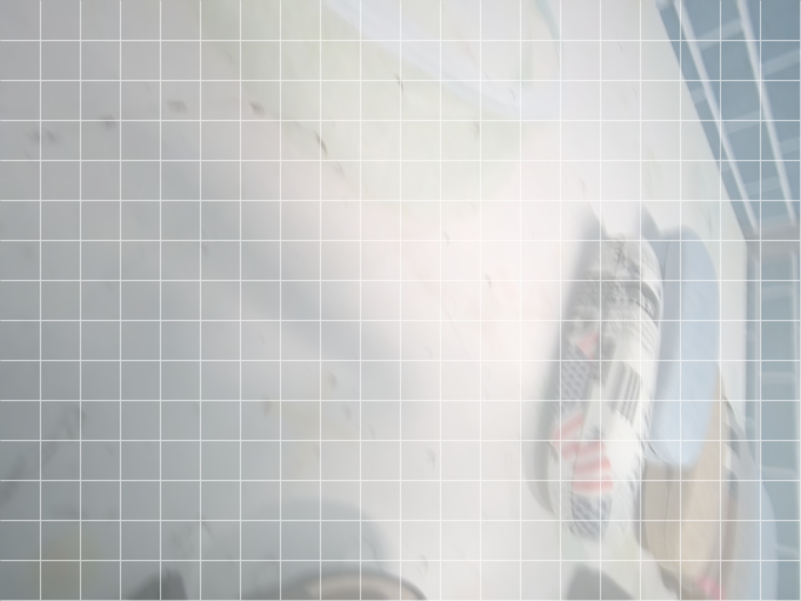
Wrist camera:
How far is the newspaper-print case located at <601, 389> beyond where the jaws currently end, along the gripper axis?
4.0 inches
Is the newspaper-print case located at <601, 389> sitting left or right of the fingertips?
Right
